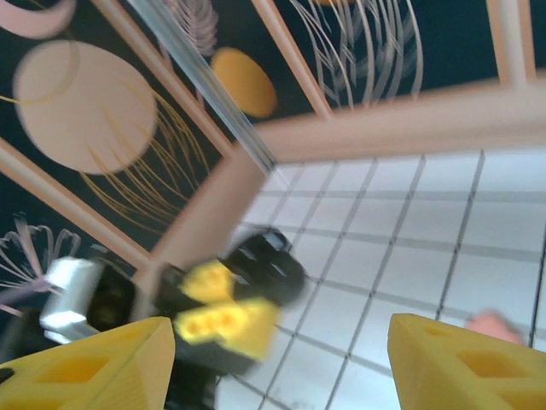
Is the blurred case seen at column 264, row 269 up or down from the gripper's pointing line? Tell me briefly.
You'd move down.
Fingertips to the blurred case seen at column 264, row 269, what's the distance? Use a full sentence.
Right now, the blurred case seen at column 264, row 269 is 10.8 cm from the gripper tips.
